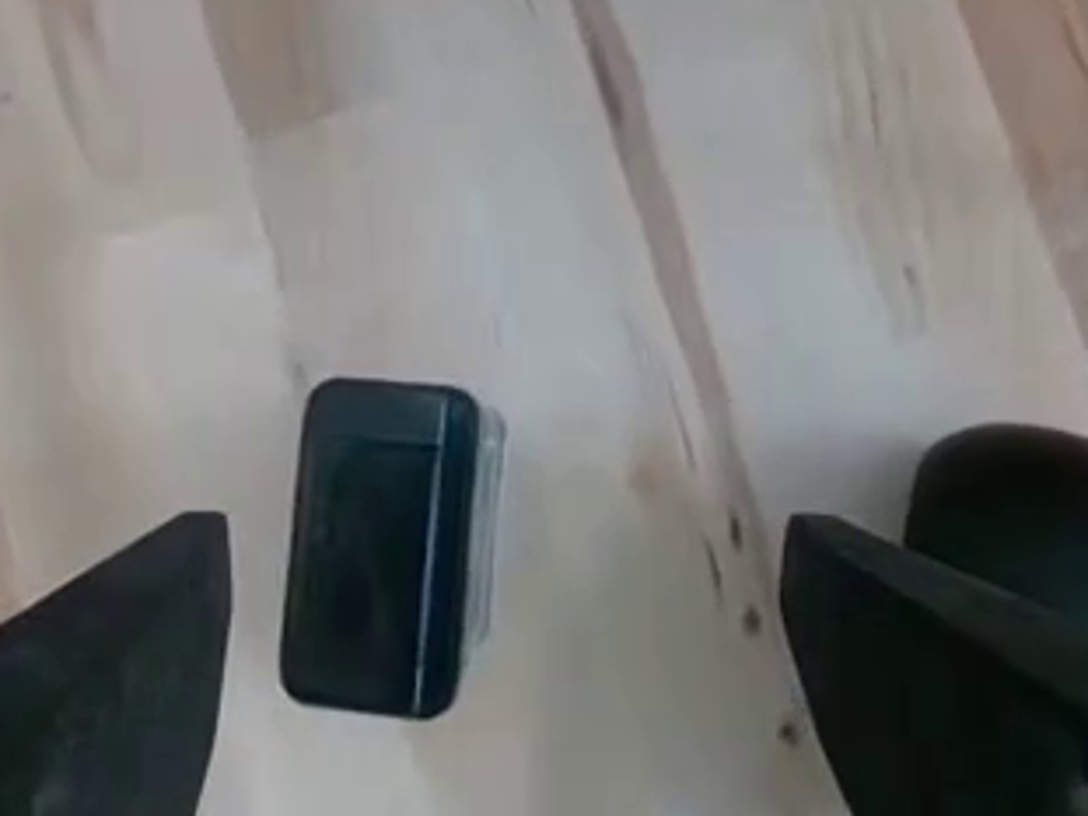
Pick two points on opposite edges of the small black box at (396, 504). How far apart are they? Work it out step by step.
True size ≈ 5.6 cm
Edge pixels: (376, 712), (409, 385)
Apparent size = √((409 - 376)² + (712 - 385)²) = 329 px
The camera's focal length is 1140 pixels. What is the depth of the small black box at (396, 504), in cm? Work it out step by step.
Depth = focal length · true size / apparent size = 1140 · 5.6 / 329 = 19.4 cm
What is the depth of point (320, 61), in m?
0.29
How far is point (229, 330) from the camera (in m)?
0.29
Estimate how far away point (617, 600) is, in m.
0.27
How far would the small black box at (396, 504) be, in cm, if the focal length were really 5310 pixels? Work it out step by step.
Depth = focal length · true size / apparent size = 5310 · 5.6 / 329 = 90.4 cm
